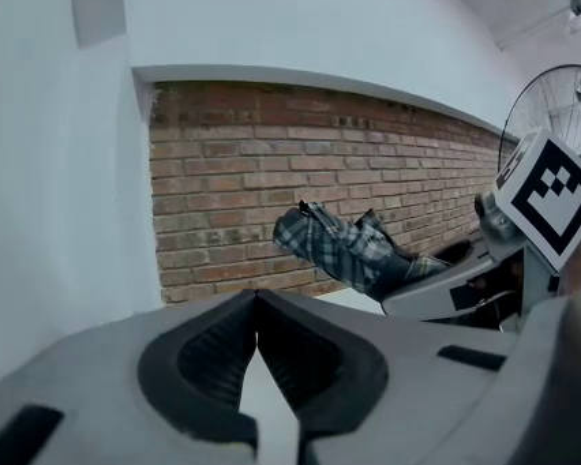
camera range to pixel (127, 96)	35 centimeters
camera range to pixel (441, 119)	104 centimeters
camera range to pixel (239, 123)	61 centimeters
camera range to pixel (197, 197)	60 centimeters
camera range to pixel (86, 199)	32 centimeters
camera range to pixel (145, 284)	50 centimeters
